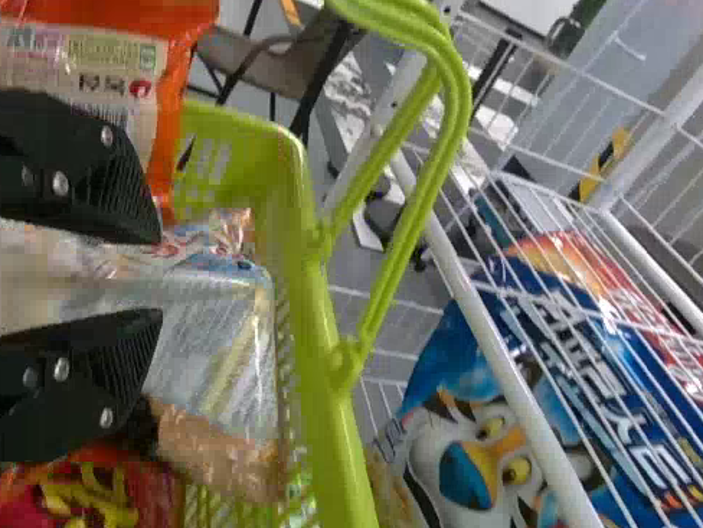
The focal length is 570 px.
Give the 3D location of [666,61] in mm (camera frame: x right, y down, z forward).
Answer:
(1022, -660, 1836)

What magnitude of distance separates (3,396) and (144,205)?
6.6 centimetres

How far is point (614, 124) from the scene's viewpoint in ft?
6.628

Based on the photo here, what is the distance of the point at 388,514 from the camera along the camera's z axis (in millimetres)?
466

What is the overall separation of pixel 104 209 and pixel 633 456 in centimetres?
35.5

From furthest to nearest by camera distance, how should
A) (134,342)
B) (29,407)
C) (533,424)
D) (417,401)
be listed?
1. (417,401)
2. (533,424)
3. (134,342)
4. (29,407)

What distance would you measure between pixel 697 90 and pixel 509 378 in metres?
0.376

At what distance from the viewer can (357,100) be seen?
134.79 inches

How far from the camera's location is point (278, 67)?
6.233 feet

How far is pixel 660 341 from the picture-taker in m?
0.412

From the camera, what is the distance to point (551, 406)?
1.316 feet

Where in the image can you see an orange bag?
[90, 55]

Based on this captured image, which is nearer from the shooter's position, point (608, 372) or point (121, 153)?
point (121, 153)

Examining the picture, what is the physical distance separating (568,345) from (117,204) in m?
0.357

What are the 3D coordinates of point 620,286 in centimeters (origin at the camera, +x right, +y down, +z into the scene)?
(21.4, 1.8, 44.9)

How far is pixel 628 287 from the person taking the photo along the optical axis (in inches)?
17.99

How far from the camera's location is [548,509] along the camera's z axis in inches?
14.71

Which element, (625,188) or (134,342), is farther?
(625,188)
